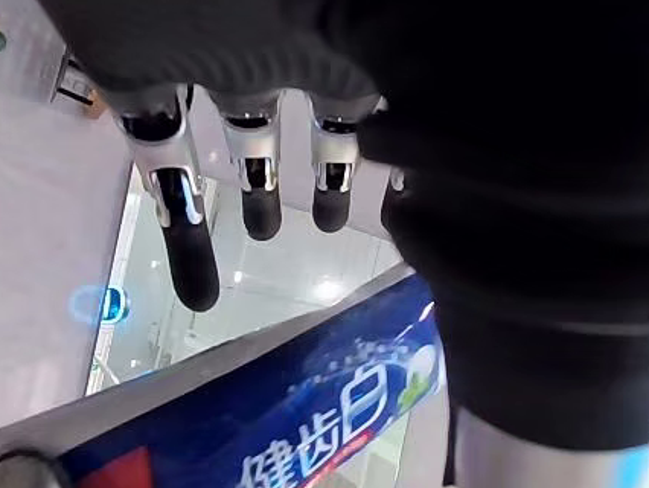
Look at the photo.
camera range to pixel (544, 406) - 6.8 centimeters.
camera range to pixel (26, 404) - 52.9 centimeters.
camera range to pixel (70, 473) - 8.5 centimeters.
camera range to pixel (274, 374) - 11.1 centimeters.
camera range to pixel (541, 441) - 7.2 centimeters.
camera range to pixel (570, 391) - 6.5 centimeters.
